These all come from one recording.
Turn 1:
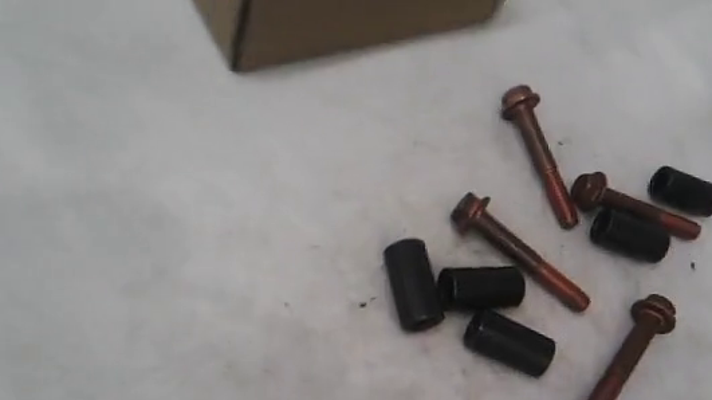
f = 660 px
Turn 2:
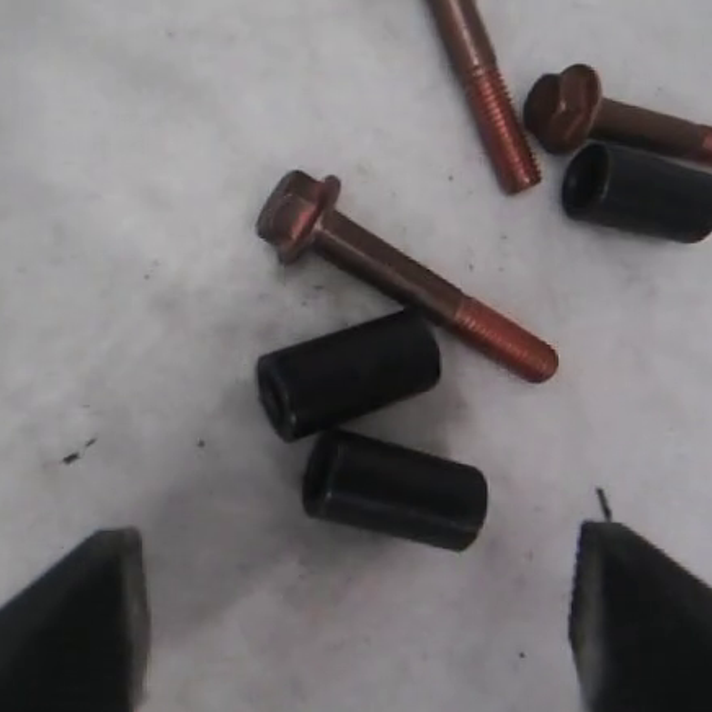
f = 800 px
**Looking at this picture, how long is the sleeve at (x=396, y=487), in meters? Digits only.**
0.036

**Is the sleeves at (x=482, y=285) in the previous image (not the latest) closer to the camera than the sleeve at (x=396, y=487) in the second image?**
no

